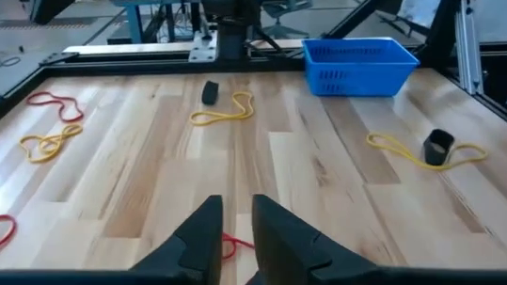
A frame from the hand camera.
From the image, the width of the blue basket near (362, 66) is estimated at 15.0 centimetres.
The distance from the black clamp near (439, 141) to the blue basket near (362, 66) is 14.7 centimetres.
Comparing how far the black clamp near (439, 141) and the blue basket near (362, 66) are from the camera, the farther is the blue basket.
